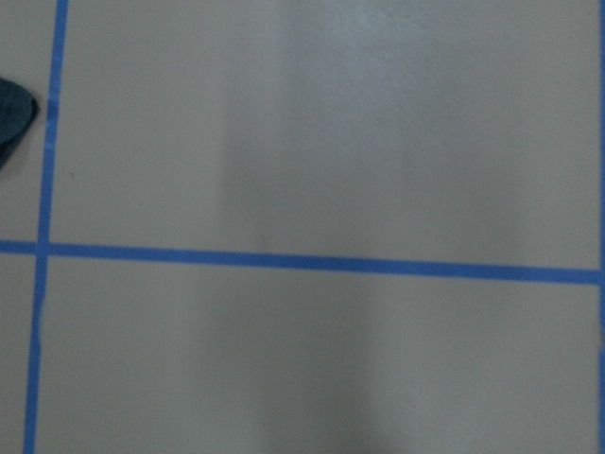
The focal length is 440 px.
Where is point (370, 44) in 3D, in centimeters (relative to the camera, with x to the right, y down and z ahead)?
(4.9, -13.3, 32.1)

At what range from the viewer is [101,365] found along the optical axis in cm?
33.0

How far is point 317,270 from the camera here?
1.037ft

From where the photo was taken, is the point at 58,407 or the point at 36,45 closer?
the point at 58,407

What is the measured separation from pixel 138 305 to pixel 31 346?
93mm

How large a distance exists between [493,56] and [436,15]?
51 mm

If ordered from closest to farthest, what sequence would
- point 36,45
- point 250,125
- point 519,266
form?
1. point 519,266
2. point 250,125
3. point 36,45

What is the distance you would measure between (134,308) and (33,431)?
0.124 metres

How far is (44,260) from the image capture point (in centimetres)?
34.0

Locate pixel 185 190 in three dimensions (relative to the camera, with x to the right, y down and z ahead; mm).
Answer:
(-89, -26, 330)

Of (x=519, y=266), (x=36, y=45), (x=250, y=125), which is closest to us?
(x=519, y=266)

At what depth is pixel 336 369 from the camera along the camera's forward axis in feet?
1.021

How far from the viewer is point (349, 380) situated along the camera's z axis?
12.19 inches

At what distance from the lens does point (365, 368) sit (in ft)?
1.013

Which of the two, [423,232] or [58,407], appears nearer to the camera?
[423,232]

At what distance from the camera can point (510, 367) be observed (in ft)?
0.977

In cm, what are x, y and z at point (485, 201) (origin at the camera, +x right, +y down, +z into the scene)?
(12.7, -1.6, 30.4)

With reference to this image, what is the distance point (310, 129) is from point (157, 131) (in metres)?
0.118

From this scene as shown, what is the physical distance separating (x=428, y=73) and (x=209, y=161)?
17.3 cm

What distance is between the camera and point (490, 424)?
0.298 m

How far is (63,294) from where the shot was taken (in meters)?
0.337

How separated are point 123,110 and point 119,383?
0.209 metres
